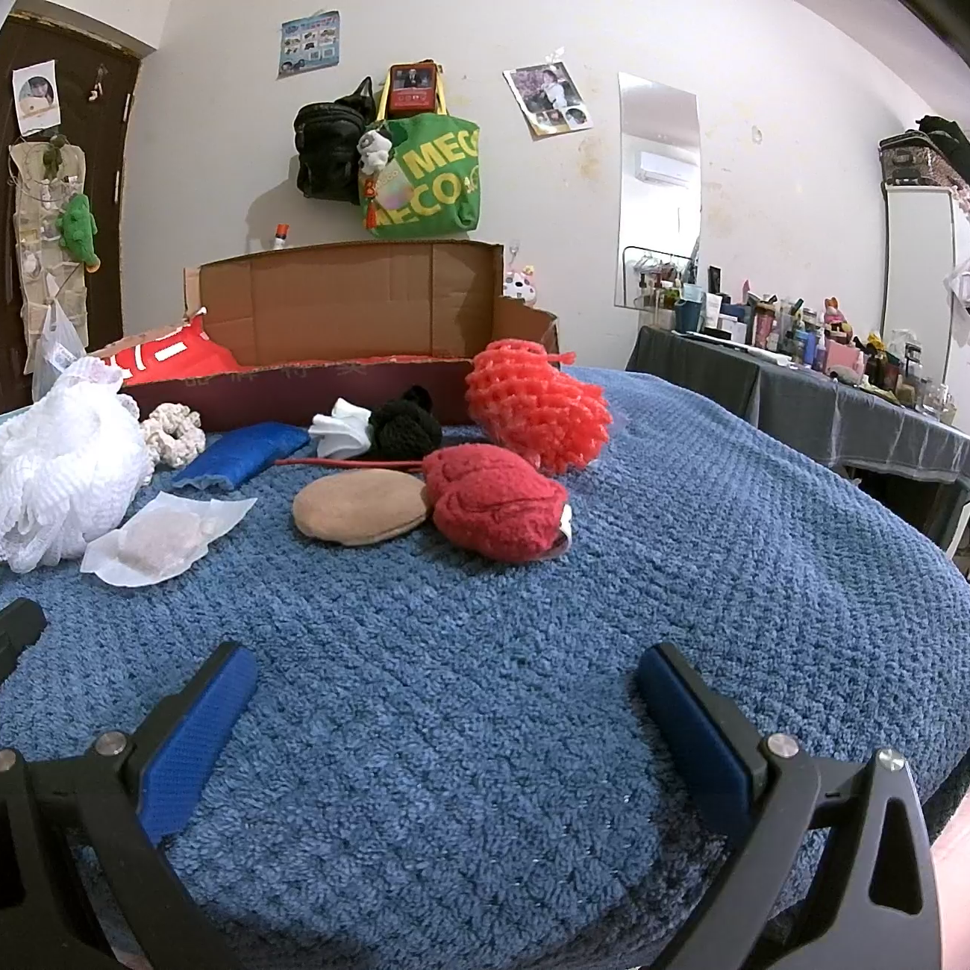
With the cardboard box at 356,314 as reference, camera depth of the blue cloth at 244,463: closer.
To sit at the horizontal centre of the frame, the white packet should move right.
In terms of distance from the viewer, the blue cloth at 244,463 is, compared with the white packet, farther.
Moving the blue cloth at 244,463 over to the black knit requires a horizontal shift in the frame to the right.
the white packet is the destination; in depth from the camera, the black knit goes closer
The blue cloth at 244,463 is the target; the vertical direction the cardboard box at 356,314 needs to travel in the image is down.
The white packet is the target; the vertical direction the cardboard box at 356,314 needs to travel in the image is down.
